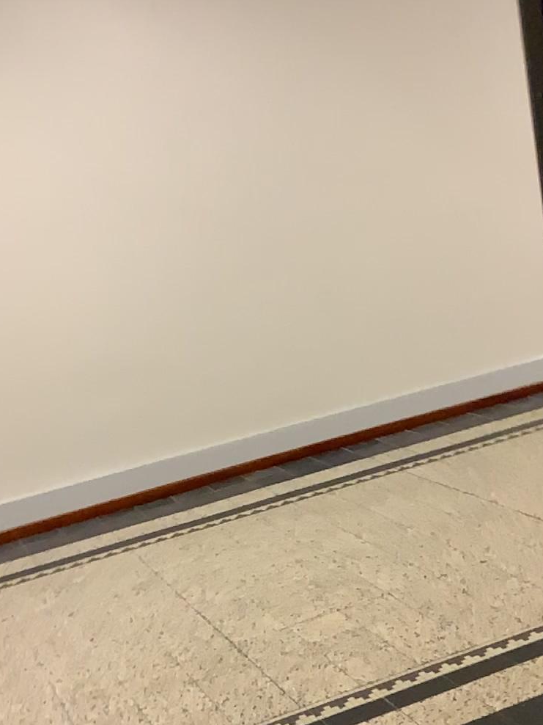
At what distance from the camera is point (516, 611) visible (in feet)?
12.3

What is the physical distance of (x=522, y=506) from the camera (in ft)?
15.5

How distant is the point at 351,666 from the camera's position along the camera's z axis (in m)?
3.56

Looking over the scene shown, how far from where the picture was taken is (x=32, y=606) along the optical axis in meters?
4.78

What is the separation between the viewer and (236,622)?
4112 mm

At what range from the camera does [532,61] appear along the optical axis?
2132mm
